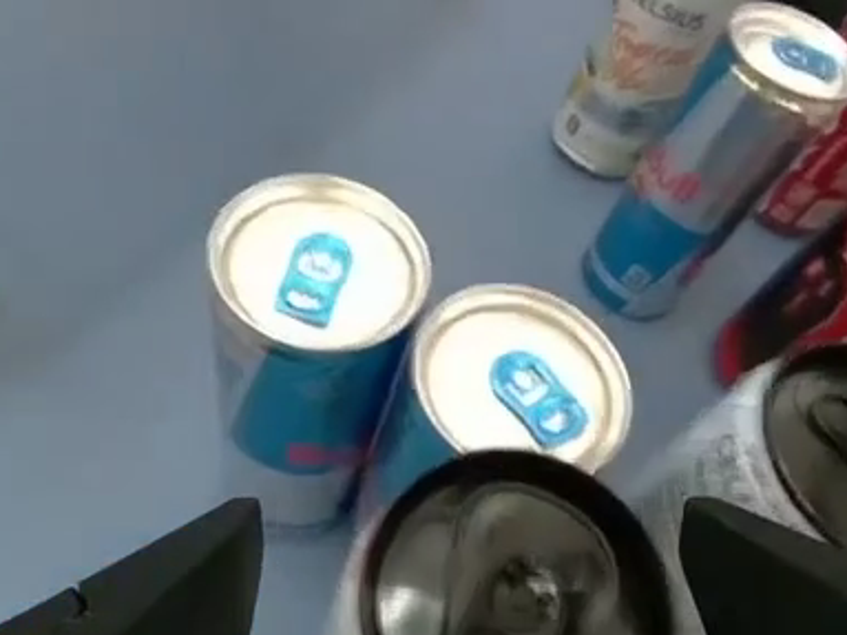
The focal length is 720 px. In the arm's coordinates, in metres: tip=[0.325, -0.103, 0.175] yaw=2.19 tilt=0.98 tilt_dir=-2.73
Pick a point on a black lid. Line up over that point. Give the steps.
Black lid: at (516, 598)
Spot straight below the gripper: (437, 570)
Offset right in the image ≈ 0.014 m
Offset up in the image ≈ -0.005 m
Image right, in the arm's axes = (cos(yaw), sin(yaw)) = (cos(2.19), sin(2.19)) = (-0.580, 0.814)
Image up, in the arm's axes = (-sin(yaw), cos(yaw)) = (-0.814, -0.580)
Move = offset right × image right + offset up × image up = 0.014 × (-0.580, 0.814) + (-0.005) × (-0.814, -0.580) = (-0.004, 0.014) m
Goal = tip + move = (0.325, -0.103) + (-0.004, 0.014) = (0.321, -0.089) m
Distance to move = √((-0.004)² + 0.014²) = 0.015 m
Lined up to begin with (within 0.02 m)? 0.015 < 0.02, so yes
